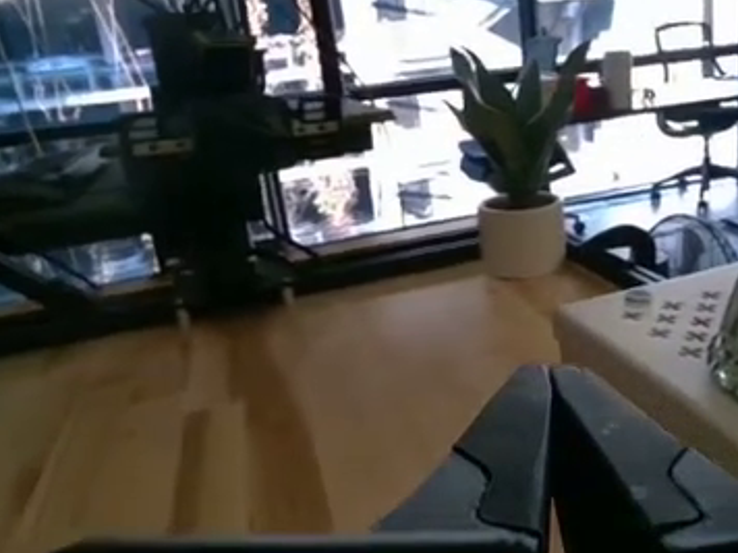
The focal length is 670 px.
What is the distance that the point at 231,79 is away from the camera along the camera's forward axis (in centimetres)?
59.1

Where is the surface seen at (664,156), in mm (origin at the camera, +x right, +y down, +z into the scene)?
(1830, -751, 3918)

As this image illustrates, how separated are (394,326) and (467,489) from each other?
1.854 ft

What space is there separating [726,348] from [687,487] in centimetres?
11.8

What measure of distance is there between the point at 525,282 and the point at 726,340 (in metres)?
0.519

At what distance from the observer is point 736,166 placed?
3.853m

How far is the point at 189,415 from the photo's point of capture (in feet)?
1.744

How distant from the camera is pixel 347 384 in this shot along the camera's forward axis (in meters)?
0.535

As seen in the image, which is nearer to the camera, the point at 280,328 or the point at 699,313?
the point at 699,313

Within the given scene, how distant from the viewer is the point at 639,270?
0.626m

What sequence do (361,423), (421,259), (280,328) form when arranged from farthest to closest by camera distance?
(421,259) > (280,328) > (361,423)

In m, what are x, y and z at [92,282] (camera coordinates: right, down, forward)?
(-0.329, 0.007, 0.890)

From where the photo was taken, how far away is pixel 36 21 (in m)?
3.264

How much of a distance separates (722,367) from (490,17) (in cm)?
382.4

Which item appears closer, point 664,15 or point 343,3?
point 343,3

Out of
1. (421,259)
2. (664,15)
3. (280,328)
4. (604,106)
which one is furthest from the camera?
(664,15)

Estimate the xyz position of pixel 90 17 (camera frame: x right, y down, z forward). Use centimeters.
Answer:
(-122.8, -116.7, 327.6)

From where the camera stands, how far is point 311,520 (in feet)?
1.257

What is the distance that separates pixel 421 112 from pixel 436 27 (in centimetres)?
48.7

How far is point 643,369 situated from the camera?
17.4 cm

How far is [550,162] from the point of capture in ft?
2.517

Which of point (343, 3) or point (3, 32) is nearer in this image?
point (3, 32)

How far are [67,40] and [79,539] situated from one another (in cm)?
334.2
